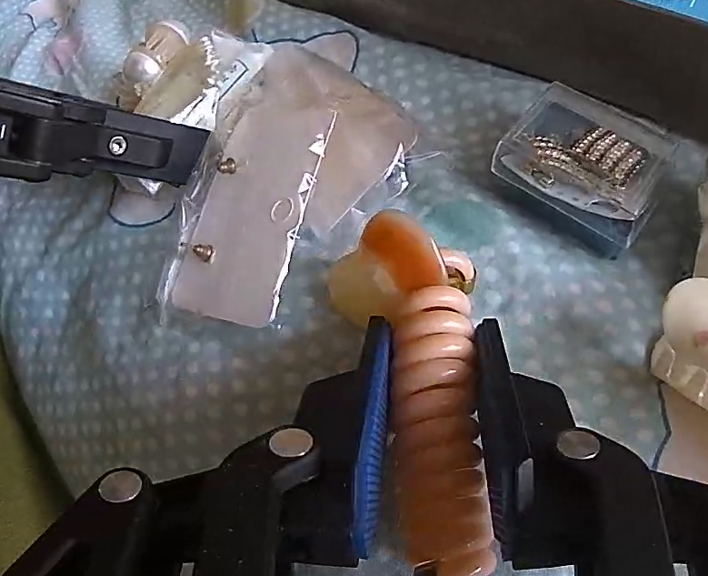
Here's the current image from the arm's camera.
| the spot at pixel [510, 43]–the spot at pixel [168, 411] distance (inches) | 6.1 |
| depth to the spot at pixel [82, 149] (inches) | 5.0 |
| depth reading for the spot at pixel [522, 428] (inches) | 3.1 |
